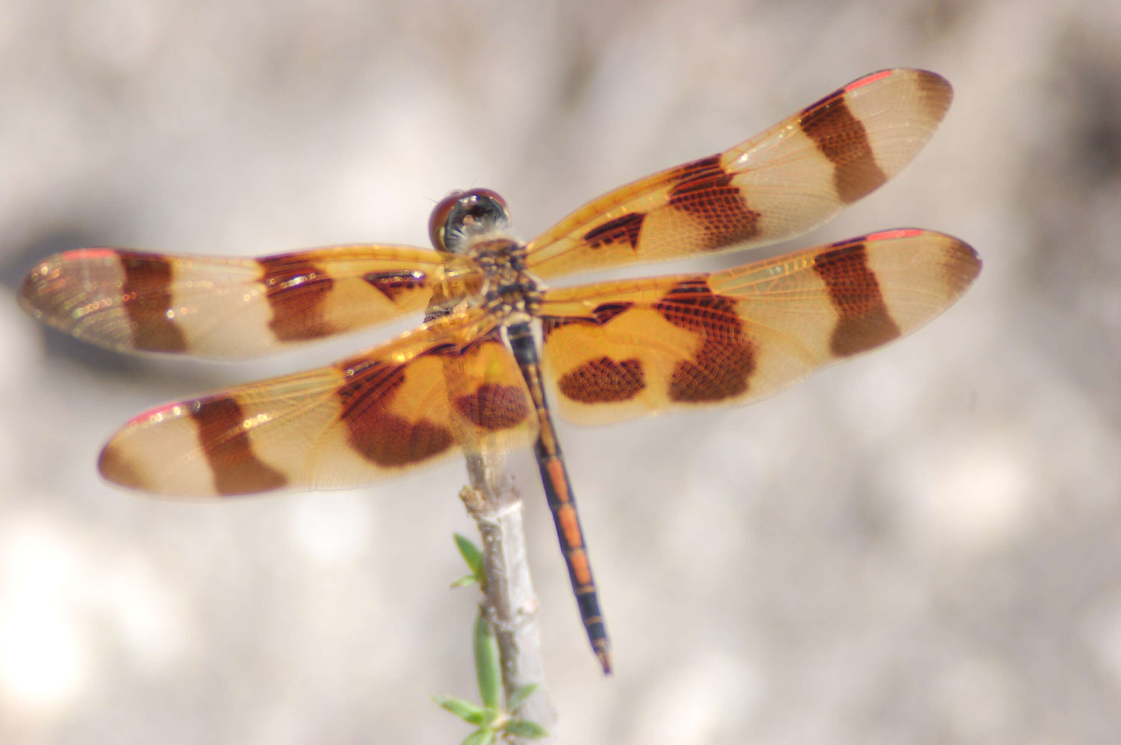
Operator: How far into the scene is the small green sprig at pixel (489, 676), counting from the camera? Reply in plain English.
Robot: The small green sprig at pixel (489, 676) lies at roughly 5.7 centimeters from the camera.
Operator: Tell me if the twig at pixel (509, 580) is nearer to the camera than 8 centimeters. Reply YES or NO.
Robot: YES
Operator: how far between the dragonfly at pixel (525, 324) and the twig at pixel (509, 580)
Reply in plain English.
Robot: Taking depth into account, the dragonfly at pixel (525, 324) and the twig at pixel (509, 580) are 2.2 centimeters apart.
